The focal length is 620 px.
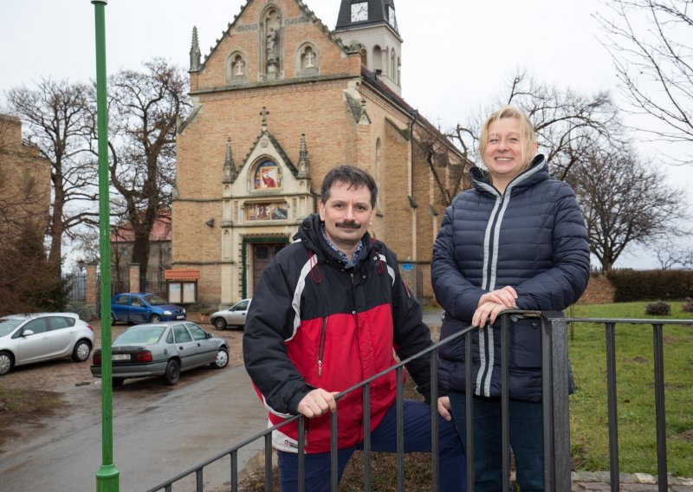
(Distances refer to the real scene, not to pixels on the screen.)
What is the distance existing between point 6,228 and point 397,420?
34.1 feet

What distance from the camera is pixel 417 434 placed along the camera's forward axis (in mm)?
3105

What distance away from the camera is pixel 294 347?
3012 mm

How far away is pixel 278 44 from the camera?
30812 mm

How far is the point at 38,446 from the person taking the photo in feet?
30.3

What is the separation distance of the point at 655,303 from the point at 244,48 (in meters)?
22.4

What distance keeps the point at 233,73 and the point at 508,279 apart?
101 ft

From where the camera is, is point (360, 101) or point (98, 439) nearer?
point (98, 439)

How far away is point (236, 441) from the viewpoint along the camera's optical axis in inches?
348

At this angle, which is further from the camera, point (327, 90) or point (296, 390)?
point (327, 90)

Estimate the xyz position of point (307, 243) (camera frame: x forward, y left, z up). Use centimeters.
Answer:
(303, 19, 1)

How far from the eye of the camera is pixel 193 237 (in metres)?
31.7

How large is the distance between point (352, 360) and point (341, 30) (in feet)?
153

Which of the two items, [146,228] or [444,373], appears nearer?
[444,373]

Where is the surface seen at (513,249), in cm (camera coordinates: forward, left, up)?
(275, -74, -1)

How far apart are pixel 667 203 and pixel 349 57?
935 inches

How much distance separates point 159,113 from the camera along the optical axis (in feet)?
128

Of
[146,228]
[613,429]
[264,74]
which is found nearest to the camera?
[613,429]

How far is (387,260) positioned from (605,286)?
31.9m

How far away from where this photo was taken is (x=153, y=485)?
23.3 ft

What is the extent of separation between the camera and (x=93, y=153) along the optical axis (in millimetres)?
34562

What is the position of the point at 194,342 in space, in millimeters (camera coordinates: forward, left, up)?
(14883, 3676, -2335)

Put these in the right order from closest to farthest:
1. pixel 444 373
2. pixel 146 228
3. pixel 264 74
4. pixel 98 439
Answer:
1. pixel 444 373
2. pixel 98 439
3. pixel 264 74
4. pixel 146 228
